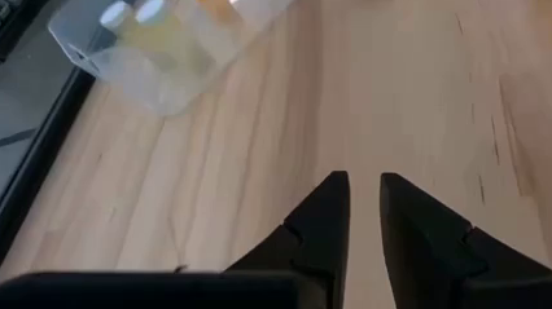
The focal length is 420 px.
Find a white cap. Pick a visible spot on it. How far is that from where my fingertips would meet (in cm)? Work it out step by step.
Where the fingertips would meet: pixel (372, 196), depth ≈ 11.0 cm
White cap: pixel (118, 10), depth ≈ 35.4 cm
Ahead = object depth − fingertip depth = 35.4 − 11.0 = 24.4 cm
Right of the fingertips ≈ -19.2 cm
Down from the fingertips ≈ -11.5 cm
Distance = √(ahead² + right² + down²) = √(24.4² + (-19.2)² + (-11.5)²) = 33.1 cm
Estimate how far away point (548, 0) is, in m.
0.252
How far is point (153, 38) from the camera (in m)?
0.317
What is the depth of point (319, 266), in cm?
6.1
